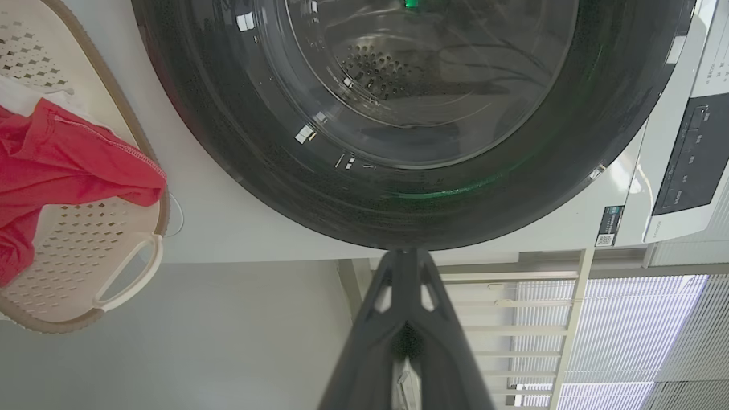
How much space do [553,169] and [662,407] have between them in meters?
2.443

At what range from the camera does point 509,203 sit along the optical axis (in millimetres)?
406

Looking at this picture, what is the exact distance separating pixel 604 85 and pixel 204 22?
363 mm

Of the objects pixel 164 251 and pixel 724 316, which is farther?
pixel 724 316

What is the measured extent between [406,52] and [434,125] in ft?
0.273

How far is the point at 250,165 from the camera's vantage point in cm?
41.1

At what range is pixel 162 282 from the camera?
695mm

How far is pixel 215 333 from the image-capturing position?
0.835 meters

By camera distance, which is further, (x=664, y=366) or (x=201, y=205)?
(x=664, y=366)

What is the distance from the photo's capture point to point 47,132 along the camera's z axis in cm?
37.2

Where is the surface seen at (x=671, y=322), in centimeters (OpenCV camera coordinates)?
(140.1, 54.4, 166.3)

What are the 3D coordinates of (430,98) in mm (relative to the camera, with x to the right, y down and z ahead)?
(72, -116, 424)

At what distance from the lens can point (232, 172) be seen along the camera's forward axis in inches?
16.44

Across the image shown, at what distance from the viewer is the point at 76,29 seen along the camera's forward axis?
39.5cm

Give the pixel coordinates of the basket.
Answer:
(124,285)

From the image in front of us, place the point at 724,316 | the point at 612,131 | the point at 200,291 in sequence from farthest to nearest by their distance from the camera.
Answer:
the point at 724,316 > the point at 200,291 > the point at 612,131

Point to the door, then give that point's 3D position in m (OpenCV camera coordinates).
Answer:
(212, 116), at (-0.145, -0.085, 0.391)

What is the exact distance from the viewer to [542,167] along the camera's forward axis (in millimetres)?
385

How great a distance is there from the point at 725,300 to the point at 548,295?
2.630ft
